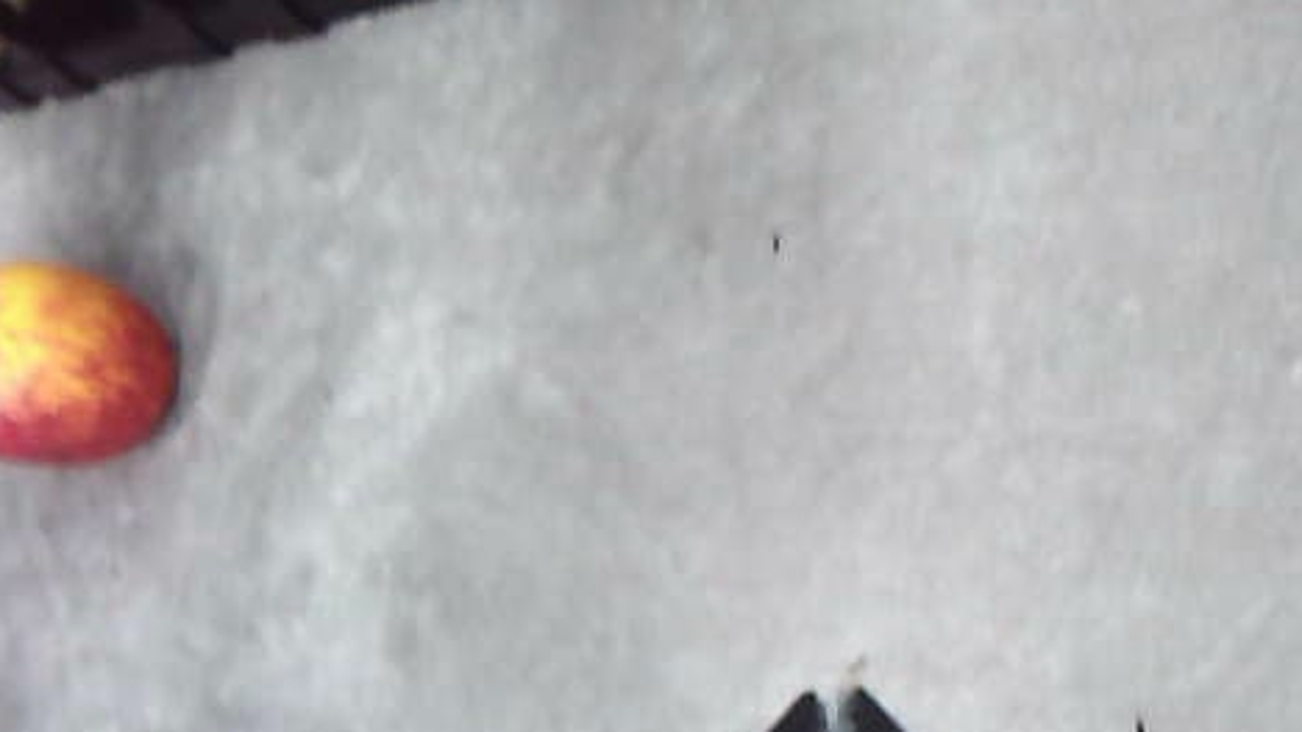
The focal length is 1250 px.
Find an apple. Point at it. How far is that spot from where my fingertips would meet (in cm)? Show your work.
Where the fingertips would meet: pixel (839, 722), depth ≈ 13.4 cm
Apple: pixel (54, 363), depth ≈ 42.2 cm
Forward = object depth - fingertip depth = 42.2 - 13.4 = 28.8 cm
Right of the fingertips ≈ -26.3 cm
Down from the fingertips ≈ -6.5 cm
Total distance = √(forward² + right² + down²) = √(28.8² + (-26.3)² + (-6.5)²) = 39.5 cm
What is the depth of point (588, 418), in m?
0.372
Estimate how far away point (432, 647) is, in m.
0.390
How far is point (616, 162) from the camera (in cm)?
38.0
